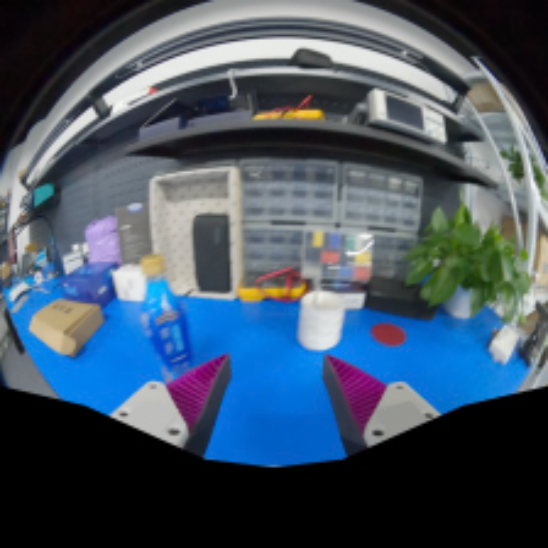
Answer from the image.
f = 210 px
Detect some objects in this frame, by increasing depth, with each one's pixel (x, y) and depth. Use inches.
1. white paper roll: [321, 321]; 14.2 in
2. red round disc: [387, 333]; 16.7 in
3. black rectangular case: [211, 233]; 20.6 in
4. clear plastic drawer organizer: [373, 196]; 21.3 in
5. purple bag: [101, 236]; 21.9 in
6. clear plastic drawer organizer: [272, 189]; 22.0 in
7. beige storage basket: [174, 199]; 22.2 in

